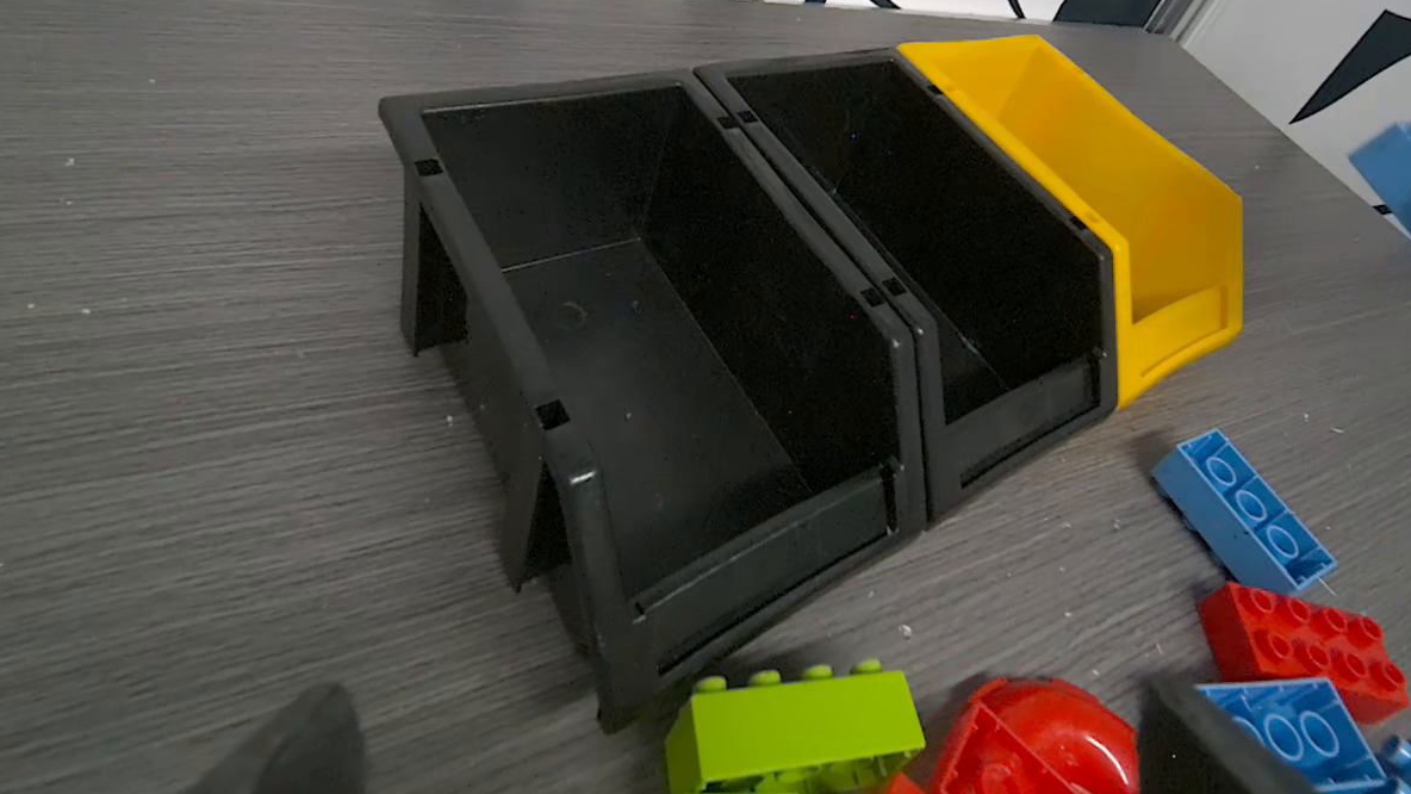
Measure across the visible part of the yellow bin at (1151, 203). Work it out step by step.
Physical size: about 19.0 cm
Opposite edges: (1016, 37), (1210, 352)
Size in pixels = sqrt((1210 - 1016)^2 + (352 - 37)^2) = 370 px
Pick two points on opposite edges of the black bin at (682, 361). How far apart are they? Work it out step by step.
Physical size: about 18.5 cm
Opposite edges: (480, 91), (801, 601)
Size in pixels = sqrt((801 - 480)^2 + (601 - 91)^2) = 603 px
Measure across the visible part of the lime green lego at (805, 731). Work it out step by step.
Physical size: about 6.9 cm
Opposite edges: (667, 746), (918, 719)
Size in pixels = sqrt((918 - 667)^2 + (746 - 719)^2) = 252 px
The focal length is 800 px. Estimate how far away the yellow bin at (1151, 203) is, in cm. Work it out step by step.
Distance = focal length * physical size / size in pixels = 800 * 19.0 / 370 = 41.1 cm
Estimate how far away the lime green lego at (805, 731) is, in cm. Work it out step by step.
Distance = focal length * physical size / size in pixels = 800 * 6.9 / 252 = 21.9 cm
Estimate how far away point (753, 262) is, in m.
0.308
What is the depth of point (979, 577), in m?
0.297
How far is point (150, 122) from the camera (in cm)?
33.0
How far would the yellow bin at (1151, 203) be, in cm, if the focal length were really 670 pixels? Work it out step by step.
Distance = focal length * physical size / size in pixels = 670 * 19.0 / 370 = 34.4 cm
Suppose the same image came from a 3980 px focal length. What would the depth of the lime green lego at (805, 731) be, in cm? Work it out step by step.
Distance = focal length * physical size / size in pixels = 3980 * 6.9 / 252 = 109.0 cm
